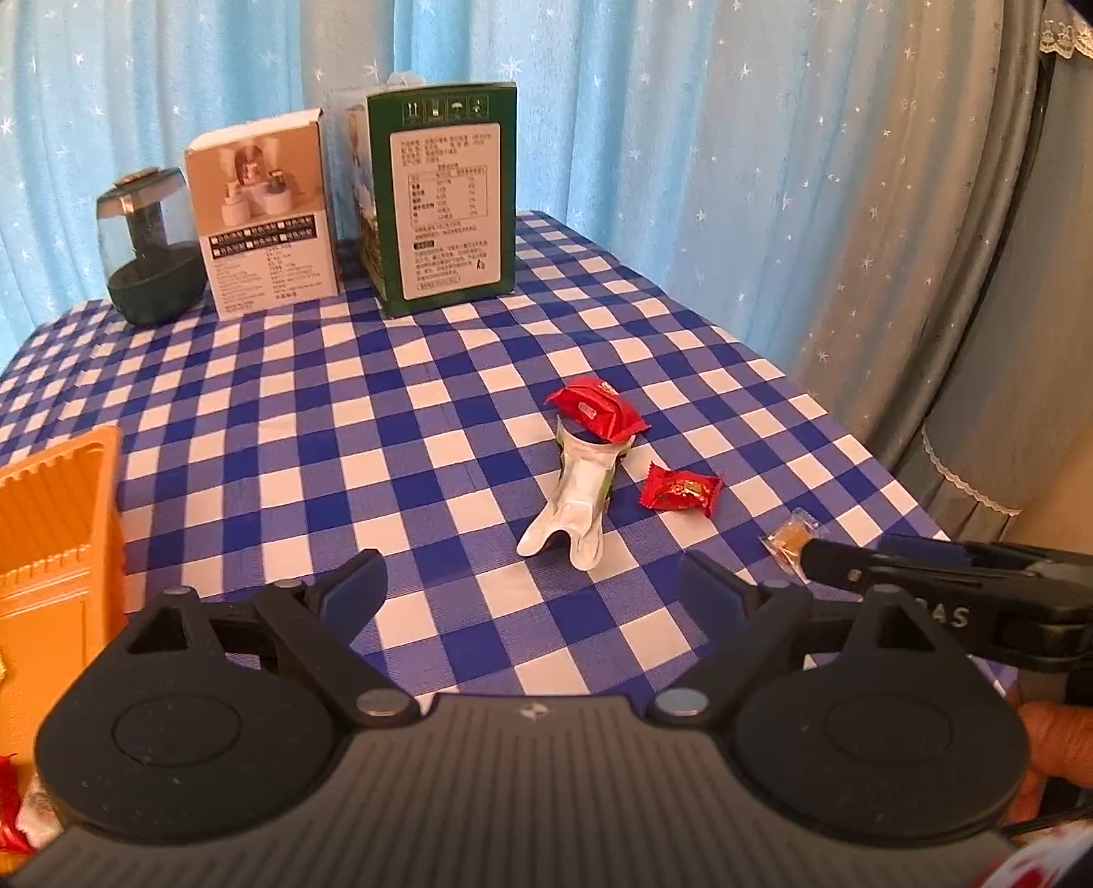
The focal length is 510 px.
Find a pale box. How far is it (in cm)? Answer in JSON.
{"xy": [264, 219], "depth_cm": 40.5}
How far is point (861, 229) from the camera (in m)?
0.844
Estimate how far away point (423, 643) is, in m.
0.228
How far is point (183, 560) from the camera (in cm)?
24.5
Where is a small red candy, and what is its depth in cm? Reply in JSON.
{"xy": [680, 490], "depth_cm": 28.8}
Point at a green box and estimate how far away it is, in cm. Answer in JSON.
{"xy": [445, 199], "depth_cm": 39.4}
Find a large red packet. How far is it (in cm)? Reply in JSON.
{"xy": [596, 408], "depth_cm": 33.5}
